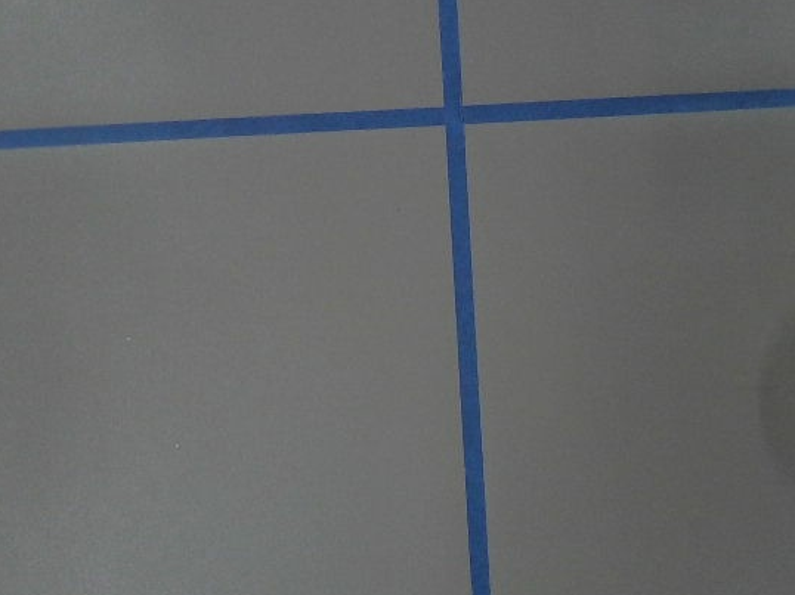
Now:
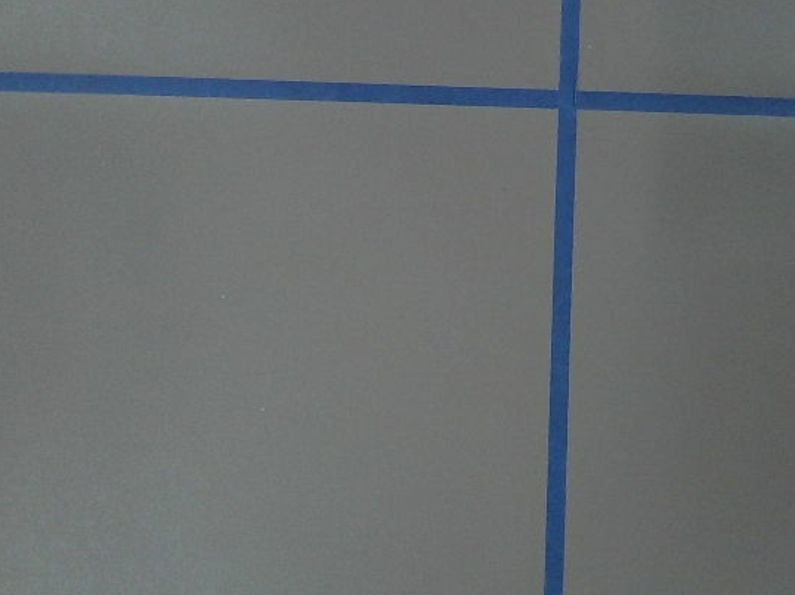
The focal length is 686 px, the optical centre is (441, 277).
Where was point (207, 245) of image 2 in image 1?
[110, 291]
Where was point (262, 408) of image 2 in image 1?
[178, 446]
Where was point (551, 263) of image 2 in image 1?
[452, 279]
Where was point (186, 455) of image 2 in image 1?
[108, 499]
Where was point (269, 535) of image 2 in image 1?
[197, 571]
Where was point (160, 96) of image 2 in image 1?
[51, 147]
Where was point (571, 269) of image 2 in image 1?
[472, 283]
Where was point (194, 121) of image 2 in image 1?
[86, 169]
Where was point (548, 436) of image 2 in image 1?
[464, 450]
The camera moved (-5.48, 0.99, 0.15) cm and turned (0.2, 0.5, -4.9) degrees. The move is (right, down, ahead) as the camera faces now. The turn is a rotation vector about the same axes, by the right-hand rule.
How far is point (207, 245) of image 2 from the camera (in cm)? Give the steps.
Match in image 1: (110, 291)
Lens distortion: small
Without the rotation = (110, 291) rotated by (-0.2, -0.5, 4.9) degrees = (103, 265)
Disparity in x = 103 - 207 = -104 px
Pixels from centre = 103 - 441 = -338 px
Depth = (focal length · move right - pixels from centre · move ahead) / disparity = (686 · (-5.48) - (-338) · 0.15) / (-104) = (-3759.28 - (-50.7)) / (-104) = -3708.58 / (-104) = 35.7 cm
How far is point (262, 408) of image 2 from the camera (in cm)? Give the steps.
Match in image 1: (178, 446)
Lens distortion: small
Without the rotation = (178, 446) rotated by (-0.2, -0.5, 4.9) degrees = (157, 426)
Disparity in x = 157 - 262 = -105 px
Pixels from centre = 157 - 441 = -284 px
Depth = (focal length · move right - pixels from centre · move ahead) / disparity = (686 · (-5.48) - (-284) · 0.15) / (-105) = (-3759.28 - (-42.6)) / (-105) = -3716.68 / (-105) = 35.4 cm
